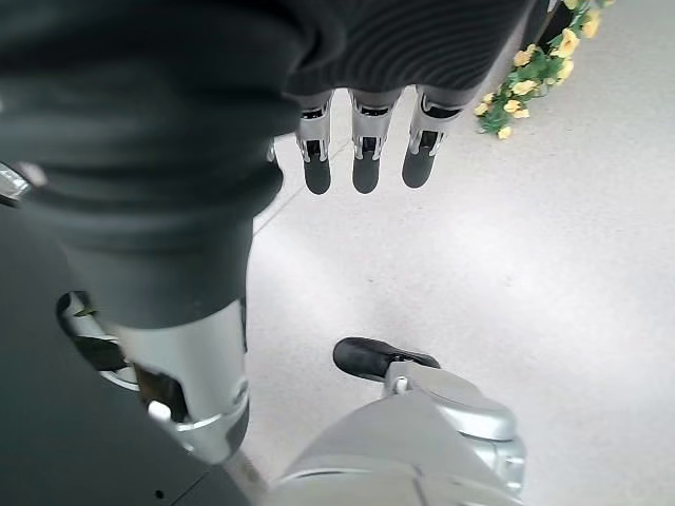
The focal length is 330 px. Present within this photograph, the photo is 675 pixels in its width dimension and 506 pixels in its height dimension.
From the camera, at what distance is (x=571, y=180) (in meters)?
0.578

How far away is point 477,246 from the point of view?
58.8 centimetres

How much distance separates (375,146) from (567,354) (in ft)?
1.843

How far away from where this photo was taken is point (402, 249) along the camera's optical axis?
608 mm

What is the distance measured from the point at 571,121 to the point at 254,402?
755 mm

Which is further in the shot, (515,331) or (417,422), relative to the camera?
(515,331)

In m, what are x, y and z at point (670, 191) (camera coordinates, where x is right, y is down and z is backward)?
(0.583, -0.129, -0.550)

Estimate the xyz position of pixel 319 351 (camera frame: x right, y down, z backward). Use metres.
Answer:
(-0.004, 0.150, -0.600)

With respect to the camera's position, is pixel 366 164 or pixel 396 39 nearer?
pixel 396 39

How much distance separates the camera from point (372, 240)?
61.8cm

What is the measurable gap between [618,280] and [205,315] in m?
0.699

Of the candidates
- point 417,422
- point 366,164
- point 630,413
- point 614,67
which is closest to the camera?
point 366,164

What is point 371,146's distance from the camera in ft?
0.561

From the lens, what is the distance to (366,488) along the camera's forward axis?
13.0cm

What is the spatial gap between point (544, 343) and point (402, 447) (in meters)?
0.501

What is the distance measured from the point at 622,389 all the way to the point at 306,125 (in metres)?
0.660

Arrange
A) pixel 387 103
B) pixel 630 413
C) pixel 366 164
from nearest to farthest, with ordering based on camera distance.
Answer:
pixel 387 103 < pixel 366 164 < pixel 630 413

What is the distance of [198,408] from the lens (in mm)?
77

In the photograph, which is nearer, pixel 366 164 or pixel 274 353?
pixel 366 164

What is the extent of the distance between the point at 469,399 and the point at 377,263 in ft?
1.096

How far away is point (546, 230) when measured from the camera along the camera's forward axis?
573 mm

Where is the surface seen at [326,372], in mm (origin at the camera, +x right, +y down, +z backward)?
(9, 185, -593)

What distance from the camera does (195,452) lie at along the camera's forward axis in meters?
0.087
